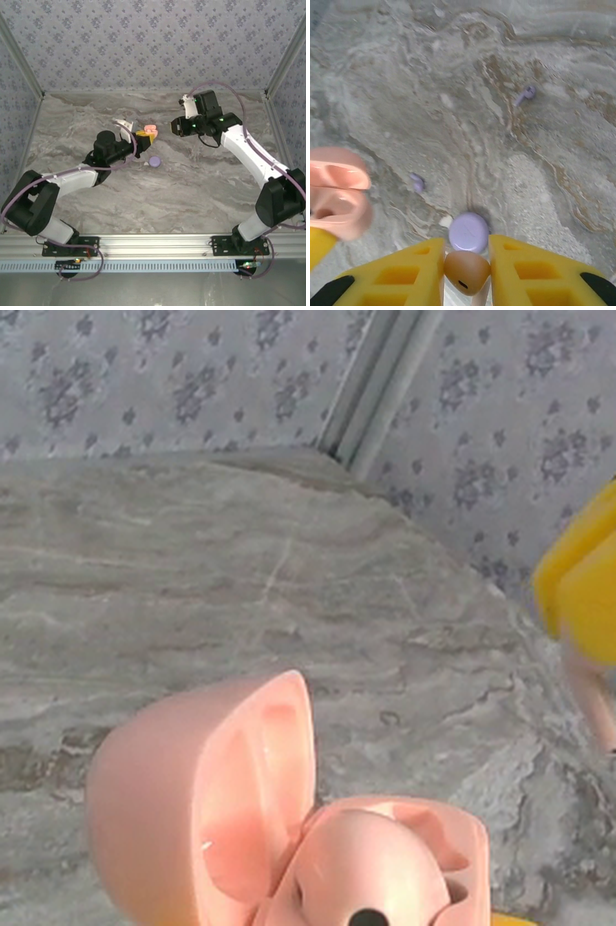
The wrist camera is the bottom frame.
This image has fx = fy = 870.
(1) Along the viewing direction, how far away is pixel (590, 622)?
Solution: Approximately 5.6 inches
(2) Is pixel (241, 858) in front of pixel (526, 443), as seen from the camera? Yes or no?
Solution: Yes
(3) Tell me the distance from the viewpoint to pixel (36, 448).
Solution: Approximately 23.5 inches
(4) What's the distance to pixel (175, 801) from the camera position?
Solution: Approximately 2.7 inches
